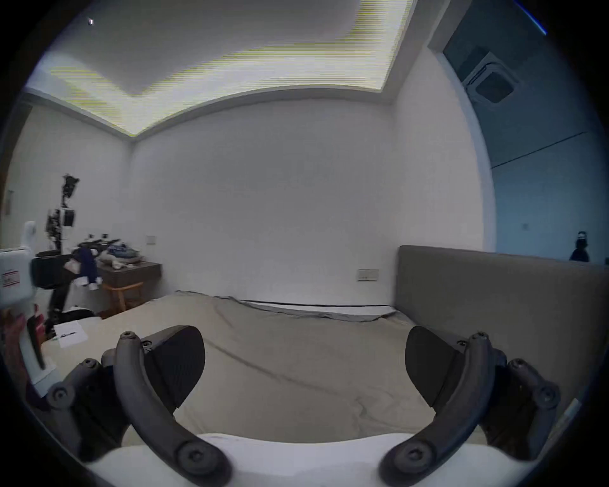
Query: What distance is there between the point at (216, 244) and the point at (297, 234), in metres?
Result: 0.718m
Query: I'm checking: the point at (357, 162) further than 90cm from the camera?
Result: yep
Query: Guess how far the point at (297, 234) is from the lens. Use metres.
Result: 1.407m
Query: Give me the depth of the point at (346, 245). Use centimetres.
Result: 138.7cm
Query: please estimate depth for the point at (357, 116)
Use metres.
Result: 1.317m
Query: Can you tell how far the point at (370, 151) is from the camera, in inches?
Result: 52.4in
